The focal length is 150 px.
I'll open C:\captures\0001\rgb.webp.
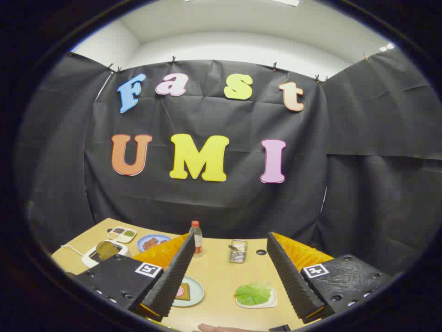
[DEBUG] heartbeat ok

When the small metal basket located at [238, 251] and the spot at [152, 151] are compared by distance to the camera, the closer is the small metal basket located at [238, 251].
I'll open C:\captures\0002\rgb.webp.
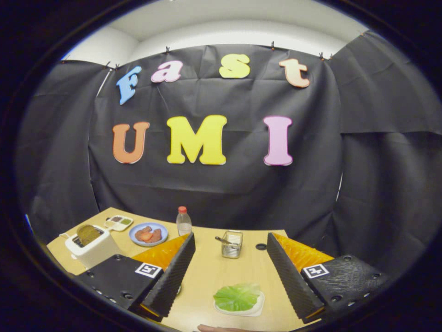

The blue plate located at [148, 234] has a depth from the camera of 22.5 in.
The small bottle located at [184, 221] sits 20.3 in from the camera.
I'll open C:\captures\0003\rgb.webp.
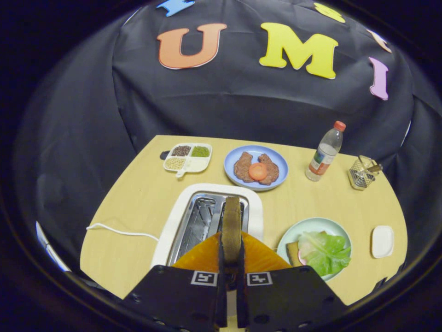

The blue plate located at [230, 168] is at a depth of 17.9 in.
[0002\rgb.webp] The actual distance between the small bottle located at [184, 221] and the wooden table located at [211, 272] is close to 9.8 in.
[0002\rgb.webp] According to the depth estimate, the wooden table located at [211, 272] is 15.6 in from the camera.
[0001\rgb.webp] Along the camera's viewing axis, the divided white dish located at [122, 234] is 23.1 in out.
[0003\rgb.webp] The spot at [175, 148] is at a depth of 20.9 in.
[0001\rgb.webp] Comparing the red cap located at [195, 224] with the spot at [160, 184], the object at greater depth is the spot at [160, 184].
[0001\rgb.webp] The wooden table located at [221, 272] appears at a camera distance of 18.5 in.
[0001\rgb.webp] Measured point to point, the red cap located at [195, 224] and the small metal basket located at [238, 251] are 9.6 in apart.
